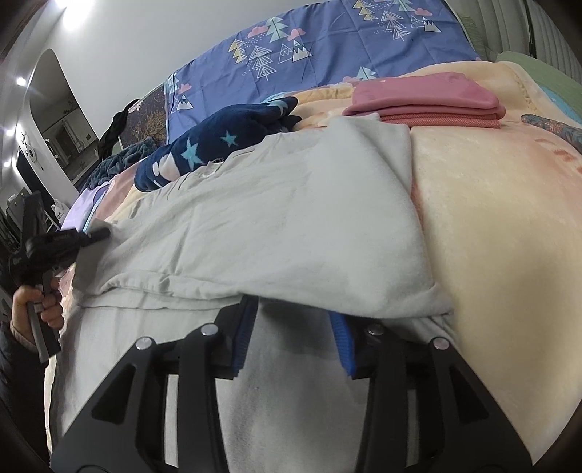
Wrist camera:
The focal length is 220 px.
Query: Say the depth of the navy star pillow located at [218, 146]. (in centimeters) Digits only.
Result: 31.2
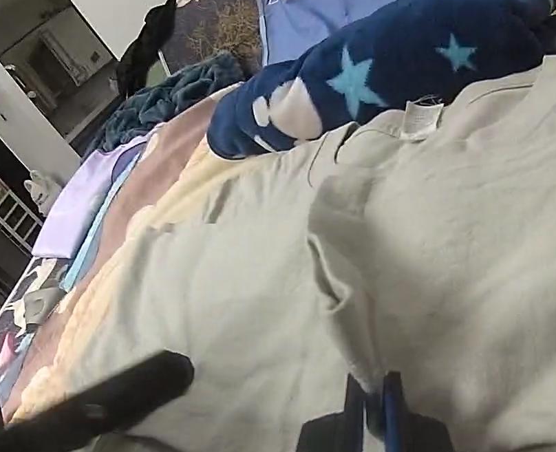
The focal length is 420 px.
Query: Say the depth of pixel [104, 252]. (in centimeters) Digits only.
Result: 71.2
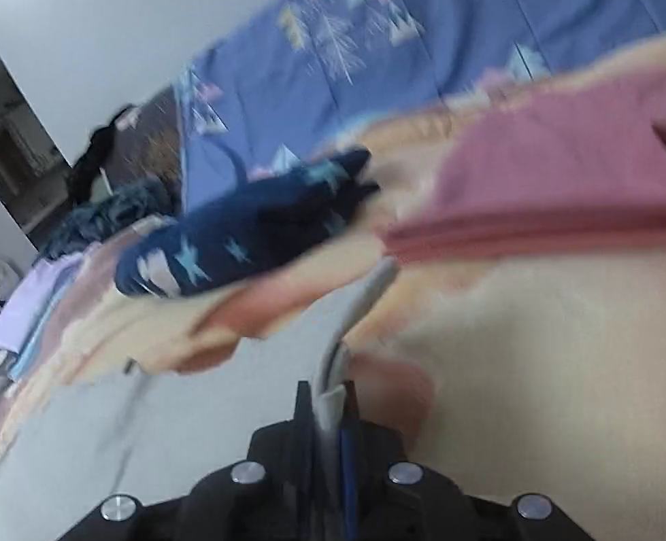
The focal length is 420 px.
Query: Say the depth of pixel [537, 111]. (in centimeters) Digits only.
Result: 30.8
